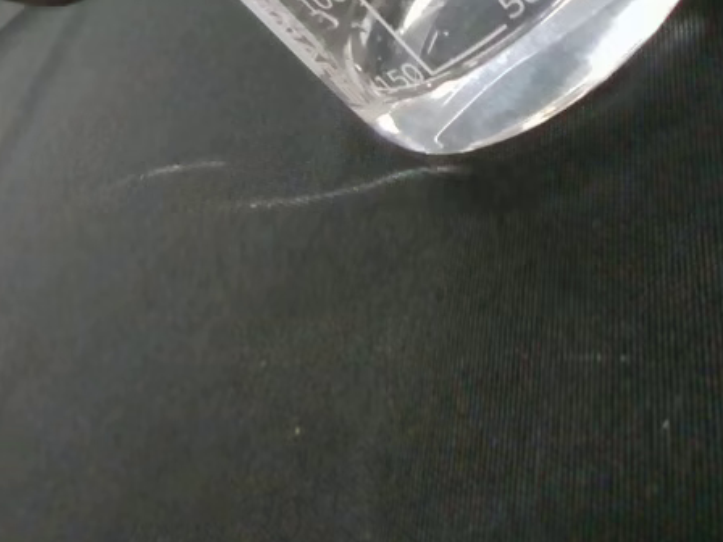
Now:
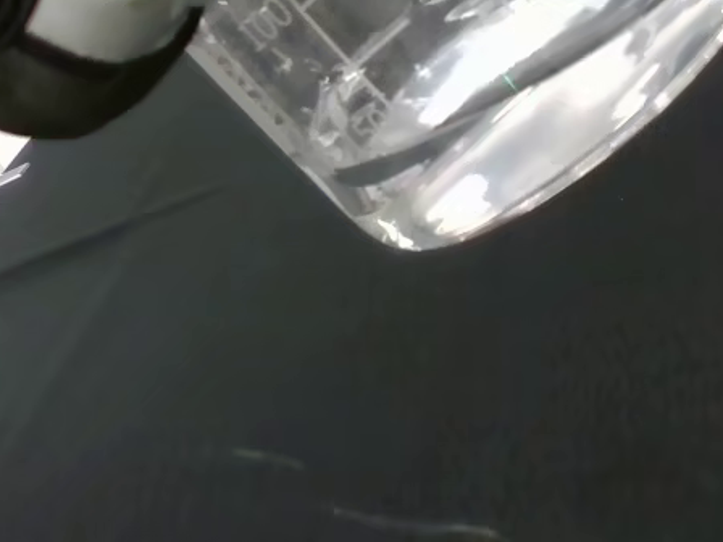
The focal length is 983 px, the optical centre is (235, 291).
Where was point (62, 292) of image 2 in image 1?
[15, 67]
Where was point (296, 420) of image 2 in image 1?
[220, 110]
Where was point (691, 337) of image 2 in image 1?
out of view
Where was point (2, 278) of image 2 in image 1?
out of view
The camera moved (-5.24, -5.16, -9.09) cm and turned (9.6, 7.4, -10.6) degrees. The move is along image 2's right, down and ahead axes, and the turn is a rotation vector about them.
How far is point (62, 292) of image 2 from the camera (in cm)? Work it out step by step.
In image 1: (15, 67)
Lens distortion: small
Without the rotation = (15, 67) rotated by (-9.6, -7.4, 10.6) degrees = (-84, 182)
Disparity in x = -84 - 62 = -146 px
Pixels from centre = -84 - 235 = -319 px
Depth = (focal length * move right - pixels from centre * move ahead) / disparity = (983 * (-5.24) - (-319) * (-9.09)) / (-146) = (-5150.92 - 2899.71) / (-146) = -8050.63 / (-146) = 55.1 cm
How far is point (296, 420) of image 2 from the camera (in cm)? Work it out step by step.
In image 1: (220, 110)
Lens distortion: small
Without the rotation = (220, 110) rotated by (-9.6, -7.4, 10.6) degrees = (112, 264)
Disparity in x = 112 - 296 = -184 px
Pixels from centre = 112 - 235 = -123 px
Depth = (focal length * move right - pixels from centre * move ahead) / disparity = (983 * (-5.24) - (-123) * (-9.09)) / (-184) = (-5150.92 - 1118.07) / (-184) = -6268.99 / (-184) = 34.1 cm
